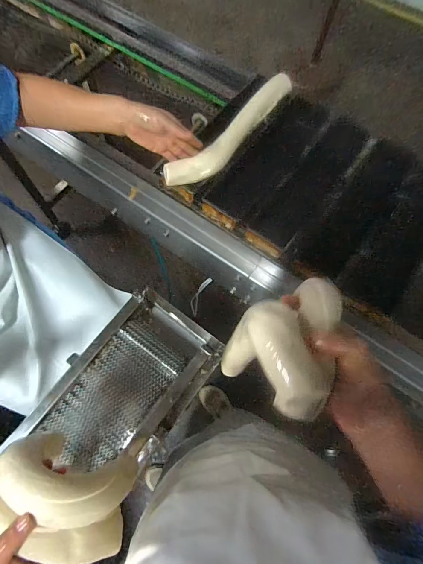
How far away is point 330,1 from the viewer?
1.65 m

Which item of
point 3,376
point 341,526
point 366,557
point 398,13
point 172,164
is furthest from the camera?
point 398,13

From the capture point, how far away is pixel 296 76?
1.88 m

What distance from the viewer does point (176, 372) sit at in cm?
61.9

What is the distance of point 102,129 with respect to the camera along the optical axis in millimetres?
587

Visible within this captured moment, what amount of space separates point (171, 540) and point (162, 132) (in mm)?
595

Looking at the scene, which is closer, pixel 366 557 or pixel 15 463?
pixel 366 557

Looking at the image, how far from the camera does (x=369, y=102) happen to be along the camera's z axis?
5.823 feet

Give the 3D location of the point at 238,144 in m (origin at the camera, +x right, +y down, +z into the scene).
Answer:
(0.053, -0.287, 0.670)

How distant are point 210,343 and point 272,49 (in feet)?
6.27

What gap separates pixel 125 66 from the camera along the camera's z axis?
979 mm

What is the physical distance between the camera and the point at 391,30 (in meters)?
1.70

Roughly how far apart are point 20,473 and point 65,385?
307mm

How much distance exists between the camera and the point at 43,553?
0.946ft

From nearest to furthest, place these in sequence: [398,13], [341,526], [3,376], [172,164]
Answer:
[341,526], [172,164], [3,376], [398,13]

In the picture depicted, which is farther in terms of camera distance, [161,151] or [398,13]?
[398,13]

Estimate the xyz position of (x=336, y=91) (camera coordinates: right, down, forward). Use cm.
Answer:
(70.1, -107.6, 185.3)

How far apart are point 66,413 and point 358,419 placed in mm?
511

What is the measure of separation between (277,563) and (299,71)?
7.267 ft

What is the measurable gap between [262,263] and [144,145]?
329mm

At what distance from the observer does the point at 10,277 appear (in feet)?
2.27

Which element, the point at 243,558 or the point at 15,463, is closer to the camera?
the point at 243,558

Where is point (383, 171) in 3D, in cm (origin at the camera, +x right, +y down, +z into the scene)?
(35.0, -22.3, 66.7)
